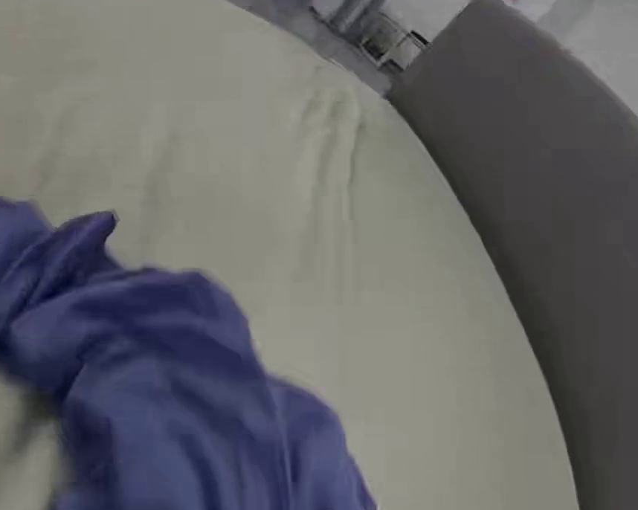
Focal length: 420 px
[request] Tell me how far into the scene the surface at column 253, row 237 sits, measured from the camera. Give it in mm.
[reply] 330 mm.
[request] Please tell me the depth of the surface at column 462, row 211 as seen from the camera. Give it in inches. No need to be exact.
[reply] 37 in.
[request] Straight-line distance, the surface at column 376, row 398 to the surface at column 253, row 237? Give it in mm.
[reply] 157 mm.
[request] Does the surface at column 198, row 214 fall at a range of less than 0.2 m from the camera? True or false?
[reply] False.
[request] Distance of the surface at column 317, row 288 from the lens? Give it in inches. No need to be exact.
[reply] 14 in.
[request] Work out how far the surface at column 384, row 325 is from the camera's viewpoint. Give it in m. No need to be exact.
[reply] 0.39 m.
